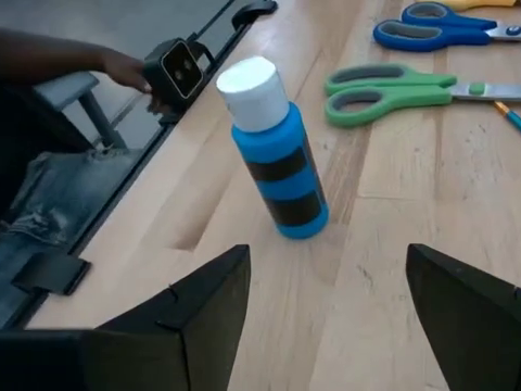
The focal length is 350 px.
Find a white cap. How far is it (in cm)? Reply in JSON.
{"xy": [256, 98], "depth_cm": 14.6}
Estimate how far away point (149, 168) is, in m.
0.300
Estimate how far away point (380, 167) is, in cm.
23.4
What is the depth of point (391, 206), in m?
0.211
